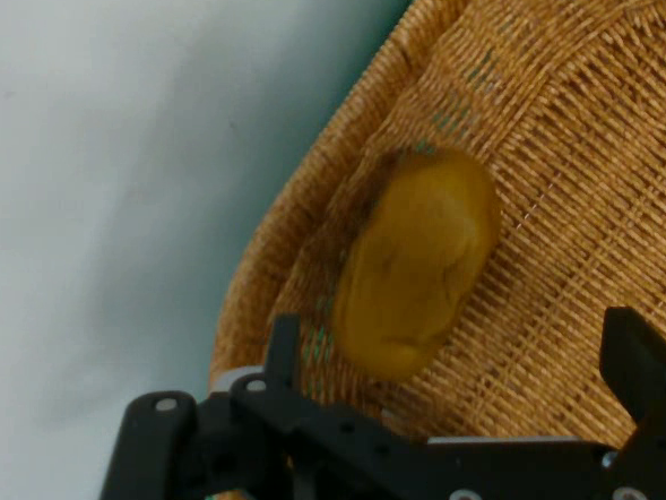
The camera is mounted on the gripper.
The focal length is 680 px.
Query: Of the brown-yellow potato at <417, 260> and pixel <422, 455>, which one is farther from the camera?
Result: brown-yellow potato at <417, 260>
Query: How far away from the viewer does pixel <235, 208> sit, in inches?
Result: 13.1
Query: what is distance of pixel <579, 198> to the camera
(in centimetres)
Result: 28.0
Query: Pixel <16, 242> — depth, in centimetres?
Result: 36.0
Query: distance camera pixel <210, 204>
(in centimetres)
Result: 33.6
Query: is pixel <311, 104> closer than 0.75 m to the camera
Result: Yes
